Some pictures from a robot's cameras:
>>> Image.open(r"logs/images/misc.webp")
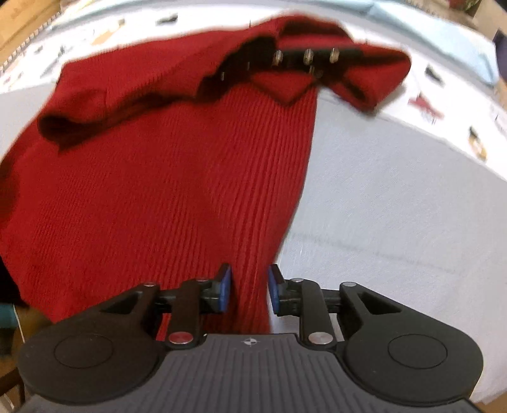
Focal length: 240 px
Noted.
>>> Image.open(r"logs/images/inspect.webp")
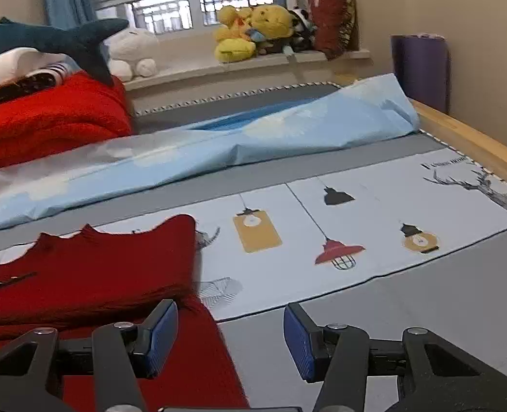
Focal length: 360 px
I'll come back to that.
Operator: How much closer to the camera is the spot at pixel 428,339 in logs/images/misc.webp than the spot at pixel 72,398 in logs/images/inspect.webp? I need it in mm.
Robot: 257 mm
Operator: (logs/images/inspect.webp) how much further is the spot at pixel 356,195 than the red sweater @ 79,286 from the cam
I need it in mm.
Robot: 172 mm
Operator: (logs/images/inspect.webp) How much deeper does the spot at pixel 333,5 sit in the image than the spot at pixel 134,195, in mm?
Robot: 473 mm
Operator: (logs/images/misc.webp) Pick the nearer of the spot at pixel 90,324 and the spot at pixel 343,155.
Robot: The spot at pixel 90,324
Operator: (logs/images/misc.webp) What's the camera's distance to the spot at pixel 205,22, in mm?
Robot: 351 mm
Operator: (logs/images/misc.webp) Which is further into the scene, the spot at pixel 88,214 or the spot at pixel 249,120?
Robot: The spot at pixel 249,120
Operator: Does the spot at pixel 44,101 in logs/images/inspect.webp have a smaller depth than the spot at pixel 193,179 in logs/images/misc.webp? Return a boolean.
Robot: False
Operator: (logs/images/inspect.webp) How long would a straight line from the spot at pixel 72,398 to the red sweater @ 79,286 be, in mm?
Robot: 179 mm
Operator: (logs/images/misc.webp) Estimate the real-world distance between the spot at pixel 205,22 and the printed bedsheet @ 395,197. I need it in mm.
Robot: 457 mm
